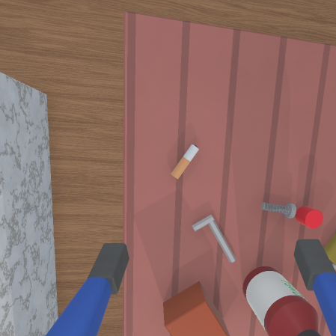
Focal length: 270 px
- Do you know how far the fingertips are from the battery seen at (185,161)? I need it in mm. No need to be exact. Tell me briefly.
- It's 220 millimeters.
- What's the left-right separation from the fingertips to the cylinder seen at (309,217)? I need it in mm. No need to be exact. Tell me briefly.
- That's 128 millimeters right.
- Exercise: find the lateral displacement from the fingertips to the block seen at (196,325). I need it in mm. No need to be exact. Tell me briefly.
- 15 millimeters left, approximately.
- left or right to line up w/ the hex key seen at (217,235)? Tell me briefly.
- My answer: right.
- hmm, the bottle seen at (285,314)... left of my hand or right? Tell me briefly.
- I'm going with right.
